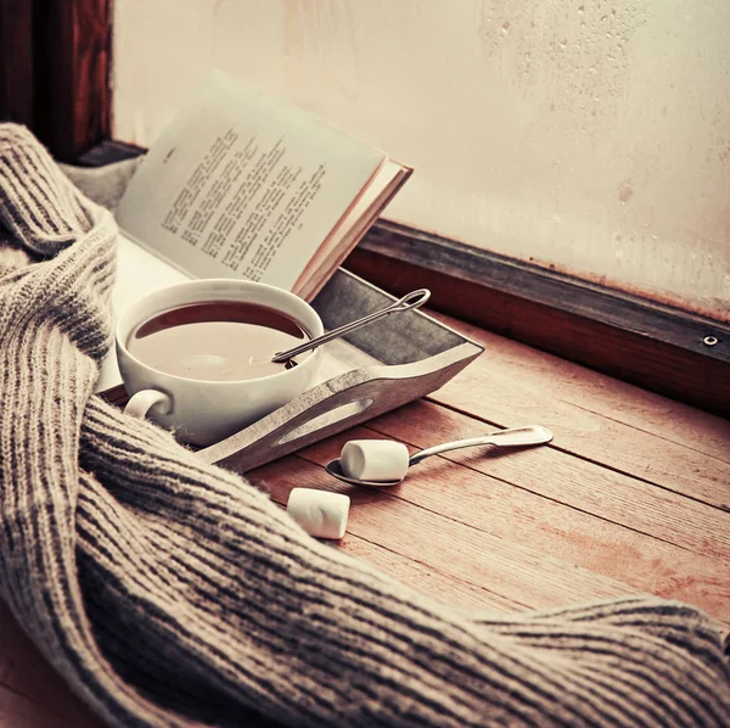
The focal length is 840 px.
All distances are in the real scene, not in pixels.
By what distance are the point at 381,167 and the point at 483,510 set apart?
13.4 inches

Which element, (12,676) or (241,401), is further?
(241,401)

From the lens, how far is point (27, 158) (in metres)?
0.82

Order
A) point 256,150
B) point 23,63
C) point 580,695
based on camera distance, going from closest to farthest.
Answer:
point 580,695 → point 256,150 → point 23,63

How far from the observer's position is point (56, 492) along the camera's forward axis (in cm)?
50

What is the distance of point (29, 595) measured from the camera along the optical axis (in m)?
0.46

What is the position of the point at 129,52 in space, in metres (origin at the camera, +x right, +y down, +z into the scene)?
(-0.32, -0.43, 1.15)

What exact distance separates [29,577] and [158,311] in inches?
10.9

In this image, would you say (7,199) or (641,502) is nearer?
(641,502)

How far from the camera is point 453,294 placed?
93cm

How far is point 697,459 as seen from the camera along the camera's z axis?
0.72 meters

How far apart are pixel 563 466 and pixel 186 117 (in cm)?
59

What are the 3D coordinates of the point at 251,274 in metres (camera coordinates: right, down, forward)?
(-0.11, -0.09, 0.83)

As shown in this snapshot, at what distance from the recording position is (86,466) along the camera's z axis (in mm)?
560

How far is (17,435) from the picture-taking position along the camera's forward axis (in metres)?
0.53

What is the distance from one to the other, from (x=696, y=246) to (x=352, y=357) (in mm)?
356

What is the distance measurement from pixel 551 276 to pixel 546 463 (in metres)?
0.27

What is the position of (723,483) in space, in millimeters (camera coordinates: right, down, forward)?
(294, 98, 686)

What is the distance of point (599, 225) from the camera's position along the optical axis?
873 millimetres

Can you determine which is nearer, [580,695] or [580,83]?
[580,695]

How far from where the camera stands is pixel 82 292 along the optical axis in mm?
672

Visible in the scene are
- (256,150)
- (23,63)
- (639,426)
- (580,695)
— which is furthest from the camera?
(23,63)

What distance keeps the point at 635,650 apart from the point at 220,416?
0.32 metres
